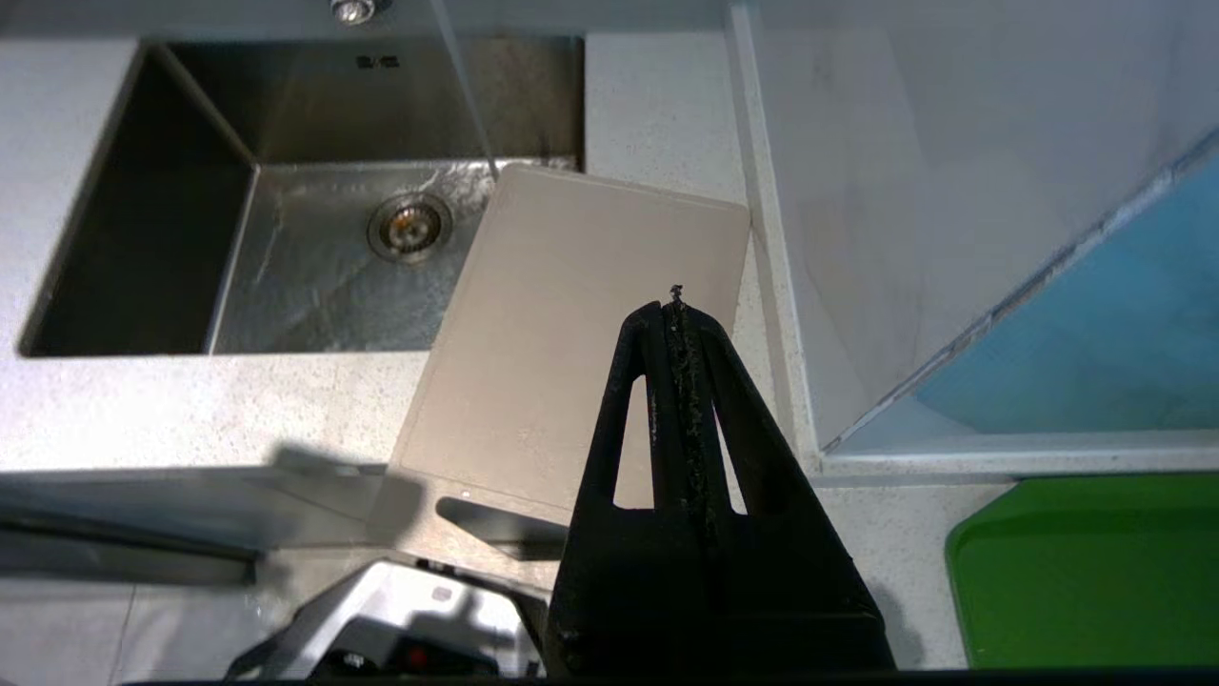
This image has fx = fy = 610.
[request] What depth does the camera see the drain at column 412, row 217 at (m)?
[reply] It's roughly 0.846 meters from the lens.
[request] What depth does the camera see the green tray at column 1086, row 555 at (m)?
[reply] It's roughly 0.482 meters from the lens.
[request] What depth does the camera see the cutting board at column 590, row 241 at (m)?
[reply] It's roughly 0.592 meters from the lens.
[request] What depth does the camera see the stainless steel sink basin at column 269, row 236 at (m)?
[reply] It's roughly 0.835 meters from the lens.
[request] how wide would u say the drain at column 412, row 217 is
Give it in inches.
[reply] Roughly 4.6 inches.
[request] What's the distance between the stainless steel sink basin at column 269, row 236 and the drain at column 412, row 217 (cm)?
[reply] Roughly 19.7 centimeters in a straight line.
